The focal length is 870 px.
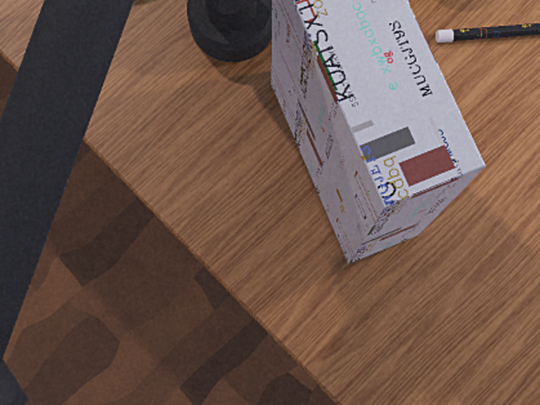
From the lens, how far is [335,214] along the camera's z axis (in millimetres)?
677

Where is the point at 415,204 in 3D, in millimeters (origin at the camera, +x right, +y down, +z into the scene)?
(89, 1, 528)

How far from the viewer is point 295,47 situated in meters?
0.56

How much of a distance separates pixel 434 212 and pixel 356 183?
0.09 meters

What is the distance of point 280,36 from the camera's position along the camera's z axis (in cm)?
60.7

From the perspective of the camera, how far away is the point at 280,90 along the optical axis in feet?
2.32

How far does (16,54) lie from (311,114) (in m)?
0.29

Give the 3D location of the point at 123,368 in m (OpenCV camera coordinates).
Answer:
(-0.244, 0.275, 1.459)

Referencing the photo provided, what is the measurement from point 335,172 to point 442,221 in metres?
0.16

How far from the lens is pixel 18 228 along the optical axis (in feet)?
1.49

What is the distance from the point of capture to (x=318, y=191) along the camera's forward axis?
2.352 feet

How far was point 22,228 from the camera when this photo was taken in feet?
1.49

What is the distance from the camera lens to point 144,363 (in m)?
1.46
